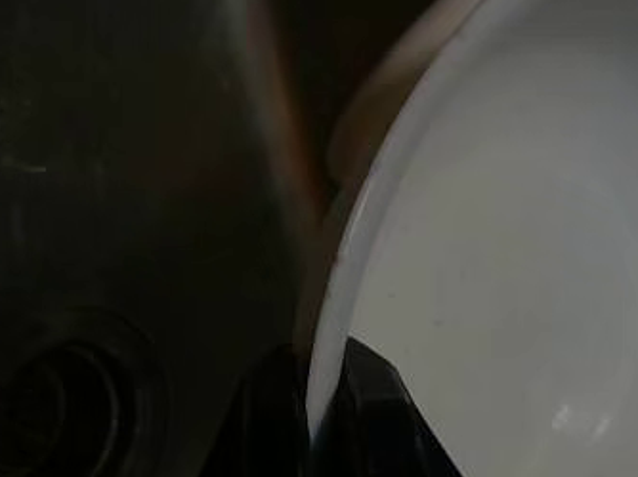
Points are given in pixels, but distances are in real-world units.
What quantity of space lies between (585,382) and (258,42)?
259 mm

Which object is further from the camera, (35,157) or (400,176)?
(35,157)

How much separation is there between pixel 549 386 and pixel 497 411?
0.046 feet

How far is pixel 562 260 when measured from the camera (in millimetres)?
148

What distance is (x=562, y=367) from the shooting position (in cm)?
15.4

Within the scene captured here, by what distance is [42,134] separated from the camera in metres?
0.307

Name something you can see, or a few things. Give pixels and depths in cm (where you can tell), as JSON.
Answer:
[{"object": "sink drain", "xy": [63, 420]}, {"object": "white bowl", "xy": [610, 287], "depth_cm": 15.6}]

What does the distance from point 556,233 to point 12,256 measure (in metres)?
0.230

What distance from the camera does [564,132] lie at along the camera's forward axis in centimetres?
13.9

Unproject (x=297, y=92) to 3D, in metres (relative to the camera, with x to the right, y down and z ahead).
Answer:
(-0.011, -0.072, 0.382)

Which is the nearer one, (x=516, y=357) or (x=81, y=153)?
(x=516, y=357)

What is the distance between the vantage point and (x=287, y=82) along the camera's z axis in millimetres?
379

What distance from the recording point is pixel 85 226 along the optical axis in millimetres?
324

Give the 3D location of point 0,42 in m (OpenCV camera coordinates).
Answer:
(-0.123, -0.076, 0.290)

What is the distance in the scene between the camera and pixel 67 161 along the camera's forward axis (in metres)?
0.315

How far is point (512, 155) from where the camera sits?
136mm

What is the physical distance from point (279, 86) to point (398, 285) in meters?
0.268
